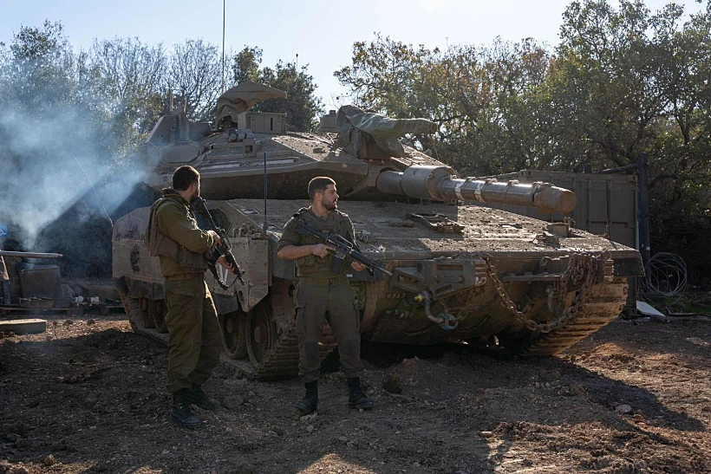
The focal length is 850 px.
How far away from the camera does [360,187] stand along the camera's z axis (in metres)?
8.78

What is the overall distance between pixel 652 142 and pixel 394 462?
13.5 meters

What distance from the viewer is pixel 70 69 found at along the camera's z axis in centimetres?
1942

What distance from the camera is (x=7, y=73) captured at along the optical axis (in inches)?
697

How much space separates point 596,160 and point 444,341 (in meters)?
10.7

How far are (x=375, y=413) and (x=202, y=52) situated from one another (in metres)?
28.0

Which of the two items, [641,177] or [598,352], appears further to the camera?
[641,177]

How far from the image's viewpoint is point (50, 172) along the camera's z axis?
1691 cm

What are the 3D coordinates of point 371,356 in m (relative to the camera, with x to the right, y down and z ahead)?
(0.16, 1.16, 8.28)

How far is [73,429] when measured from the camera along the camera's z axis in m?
5.38

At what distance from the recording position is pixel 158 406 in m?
5.89

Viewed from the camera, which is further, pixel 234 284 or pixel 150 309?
pixel 150 309

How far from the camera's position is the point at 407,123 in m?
8.09

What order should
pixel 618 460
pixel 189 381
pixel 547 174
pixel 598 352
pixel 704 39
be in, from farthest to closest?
pixel 704 39, pixel 547 174, pixel 598 352, pixel 189 381, pixel 618 460

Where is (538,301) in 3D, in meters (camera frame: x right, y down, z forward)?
(1.63, 0.58, 7.60)

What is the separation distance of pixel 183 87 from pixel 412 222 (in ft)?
79.4

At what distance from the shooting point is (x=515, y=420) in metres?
5.55

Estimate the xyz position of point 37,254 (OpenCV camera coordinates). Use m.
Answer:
(-2.74, 0.15, 7.34)

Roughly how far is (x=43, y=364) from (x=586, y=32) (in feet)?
43.5

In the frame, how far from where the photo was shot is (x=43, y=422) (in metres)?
5.55

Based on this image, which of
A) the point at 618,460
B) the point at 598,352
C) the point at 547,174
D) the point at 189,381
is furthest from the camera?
the point at 547,174

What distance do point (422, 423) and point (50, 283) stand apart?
9.68 meters

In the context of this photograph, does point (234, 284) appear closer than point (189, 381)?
No
